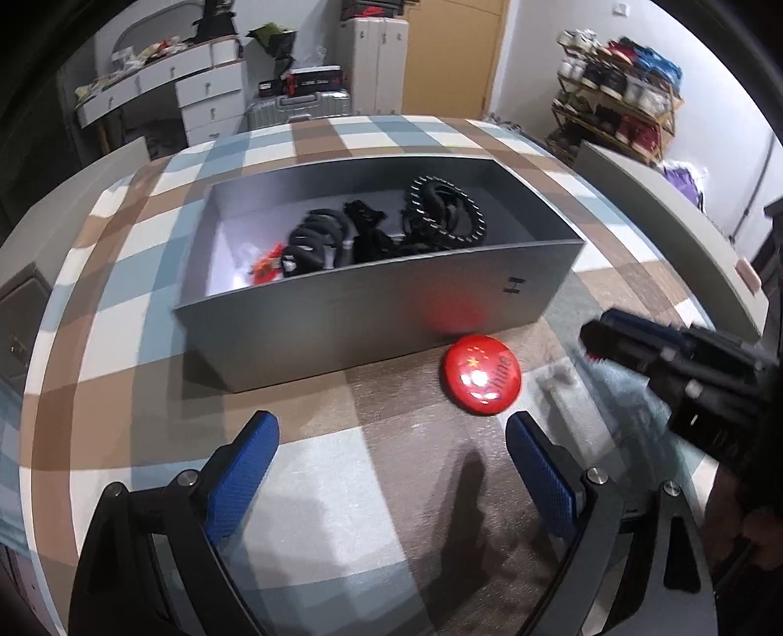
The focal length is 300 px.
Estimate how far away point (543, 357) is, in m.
0.16
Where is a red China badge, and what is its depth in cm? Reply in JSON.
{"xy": [482, 374], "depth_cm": 14.2}
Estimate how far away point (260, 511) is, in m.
0.10
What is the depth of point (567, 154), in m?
1.18
